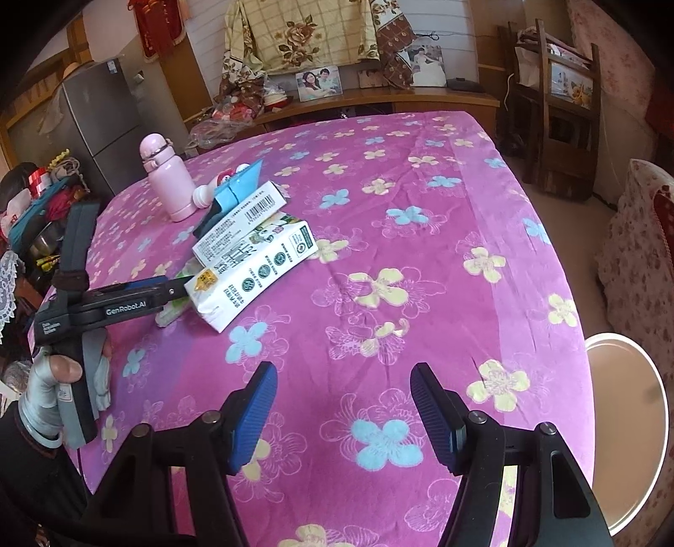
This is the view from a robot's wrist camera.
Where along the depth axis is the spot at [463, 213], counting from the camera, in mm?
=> The range from the camera to the spot at [463, 213] is 241mm.
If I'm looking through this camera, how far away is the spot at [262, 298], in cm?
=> From the lens, the spot at [262, 298] is about 22.1cm away.
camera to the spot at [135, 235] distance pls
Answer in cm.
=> From the viewpoint of this photo, the spot at [135, 235] is 42.3cm away.
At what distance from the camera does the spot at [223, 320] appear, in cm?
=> Seen from the camera, the spot at [223, 320] lies at a depth of 19.7cm.
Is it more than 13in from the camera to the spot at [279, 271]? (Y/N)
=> N
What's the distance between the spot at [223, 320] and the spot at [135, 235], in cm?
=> The spot at [135, 235] lies at a distance from the spot at [223, 320] of about 44.9cm.
